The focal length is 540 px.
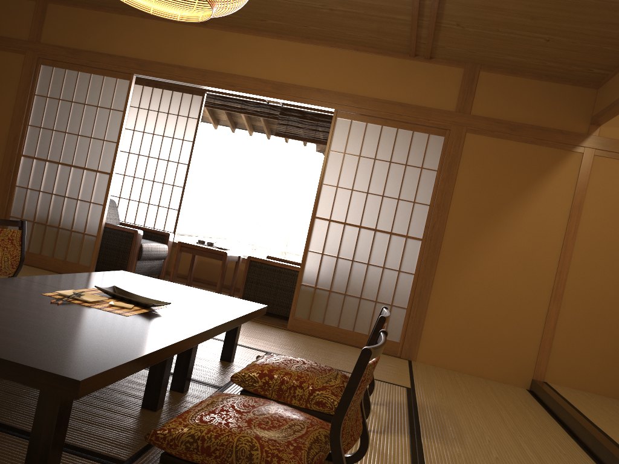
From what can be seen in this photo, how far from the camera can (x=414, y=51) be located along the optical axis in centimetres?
436

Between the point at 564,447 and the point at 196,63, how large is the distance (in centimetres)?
409

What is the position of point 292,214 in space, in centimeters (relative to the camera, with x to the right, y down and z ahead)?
(-40, -65, 1254)

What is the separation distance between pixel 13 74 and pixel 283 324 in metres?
3.50

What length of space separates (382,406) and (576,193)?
2.52 metres

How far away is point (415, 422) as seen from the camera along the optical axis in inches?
111

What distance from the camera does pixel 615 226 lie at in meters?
4.21

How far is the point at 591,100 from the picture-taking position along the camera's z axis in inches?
168

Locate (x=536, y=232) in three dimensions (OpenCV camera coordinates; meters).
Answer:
(1.82, -0.08, 4.31)

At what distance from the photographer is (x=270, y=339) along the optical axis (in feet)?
13.3

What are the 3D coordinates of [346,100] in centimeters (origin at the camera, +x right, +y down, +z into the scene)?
(31, -121, 456)

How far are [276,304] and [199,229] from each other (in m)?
8.32

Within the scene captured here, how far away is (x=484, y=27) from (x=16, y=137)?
424 centimetres

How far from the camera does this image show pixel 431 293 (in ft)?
14.5

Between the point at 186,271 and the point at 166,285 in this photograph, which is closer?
the point at 166,285

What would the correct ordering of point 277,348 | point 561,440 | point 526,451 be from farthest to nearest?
point 277,348, point 561,440, point 526,451

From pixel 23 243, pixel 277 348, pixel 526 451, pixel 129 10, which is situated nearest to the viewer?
pixel 526 451

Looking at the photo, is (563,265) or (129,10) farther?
(129,10)

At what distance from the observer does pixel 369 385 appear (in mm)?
2937

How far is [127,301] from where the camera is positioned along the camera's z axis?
97.4 inches

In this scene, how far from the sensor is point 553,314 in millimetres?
4264

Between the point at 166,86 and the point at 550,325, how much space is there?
511cm

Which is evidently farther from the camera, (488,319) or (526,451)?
(488,319)
